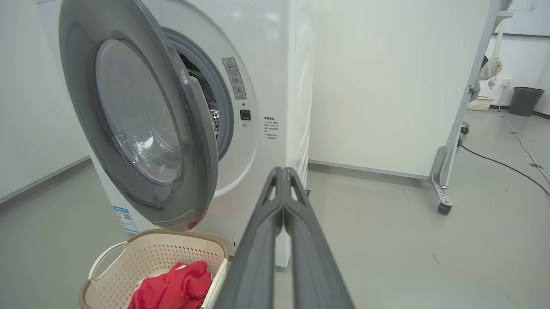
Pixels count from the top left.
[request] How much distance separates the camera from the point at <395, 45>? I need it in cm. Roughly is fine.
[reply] It's roughly 74 centimetres from the lens.
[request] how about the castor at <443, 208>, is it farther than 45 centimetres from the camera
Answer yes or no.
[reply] Yes.
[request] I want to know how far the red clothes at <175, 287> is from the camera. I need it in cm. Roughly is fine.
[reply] Looks like 43 centimetres.
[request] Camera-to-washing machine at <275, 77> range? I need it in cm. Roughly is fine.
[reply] Looks like 36 centimetres.
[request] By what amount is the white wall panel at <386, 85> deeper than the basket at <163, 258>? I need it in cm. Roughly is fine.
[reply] 23 centimetres.
